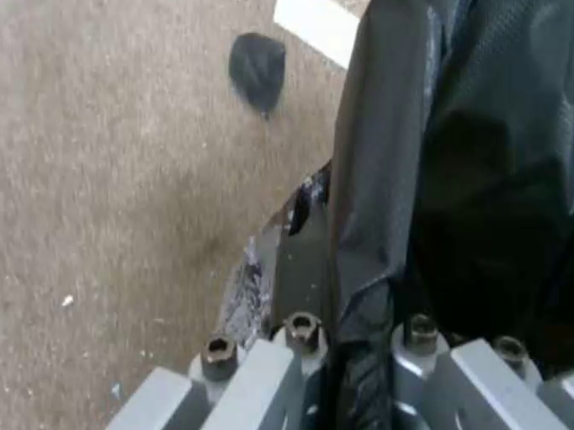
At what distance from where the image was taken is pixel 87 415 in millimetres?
288

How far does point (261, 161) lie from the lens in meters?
0.371

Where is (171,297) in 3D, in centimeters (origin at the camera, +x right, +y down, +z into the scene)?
(-9.1, 4.9, 32.5)

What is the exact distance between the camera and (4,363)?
0.278 metres

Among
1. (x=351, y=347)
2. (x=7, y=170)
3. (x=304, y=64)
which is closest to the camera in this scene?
(x=351, y=347)

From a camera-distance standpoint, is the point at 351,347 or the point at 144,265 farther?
the point at 144,265

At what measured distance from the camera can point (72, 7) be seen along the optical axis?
0.326m

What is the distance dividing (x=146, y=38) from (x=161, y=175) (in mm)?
87

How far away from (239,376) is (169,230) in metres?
0.265

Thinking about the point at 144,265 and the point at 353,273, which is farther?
the point at 144,265

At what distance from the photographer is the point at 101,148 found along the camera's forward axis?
12.60 inches

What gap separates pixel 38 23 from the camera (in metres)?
0.315

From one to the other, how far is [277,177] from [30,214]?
193mm

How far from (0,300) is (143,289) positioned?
0.305ft

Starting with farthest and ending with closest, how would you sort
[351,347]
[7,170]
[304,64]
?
[304,64], [7,170], [351,347]

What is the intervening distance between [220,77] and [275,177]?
3.23 inches

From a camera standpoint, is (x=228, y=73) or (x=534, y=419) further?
(x=228, y=73)

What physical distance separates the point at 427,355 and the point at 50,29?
0.333m

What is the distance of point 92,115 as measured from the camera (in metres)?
0.320

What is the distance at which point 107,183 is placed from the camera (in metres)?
0.319

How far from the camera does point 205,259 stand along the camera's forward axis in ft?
1.117

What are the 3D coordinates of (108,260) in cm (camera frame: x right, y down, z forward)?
(-13.4, 2.6, 31.3)

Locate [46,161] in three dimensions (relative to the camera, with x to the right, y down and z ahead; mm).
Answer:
(-176, -29, 305)
